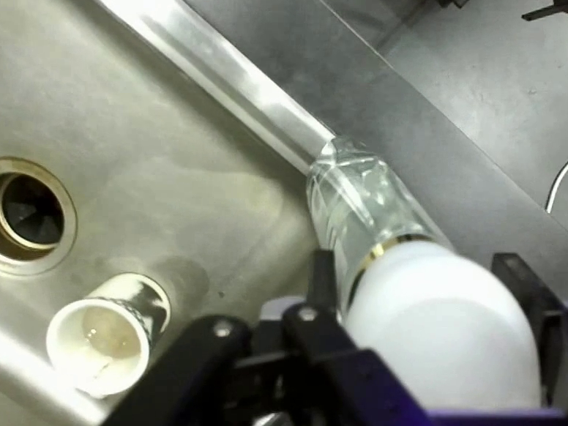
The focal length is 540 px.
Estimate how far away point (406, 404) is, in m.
0.087
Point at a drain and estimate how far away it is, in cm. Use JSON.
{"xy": [15, 210], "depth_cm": 53.8}
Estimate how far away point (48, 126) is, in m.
0.486
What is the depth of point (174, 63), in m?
0.360
